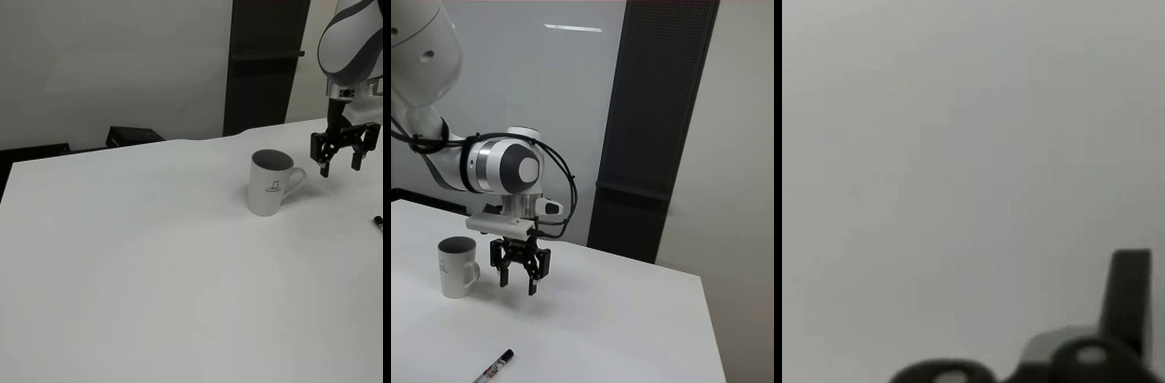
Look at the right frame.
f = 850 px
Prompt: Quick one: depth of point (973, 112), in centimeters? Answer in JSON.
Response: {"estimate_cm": 25.1}

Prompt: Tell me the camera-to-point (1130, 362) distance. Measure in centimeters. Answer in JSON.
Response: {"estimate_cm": 11.8}

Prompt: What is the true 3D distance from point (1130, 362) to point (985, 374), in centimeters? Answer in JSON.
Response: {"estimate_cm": 2.0}

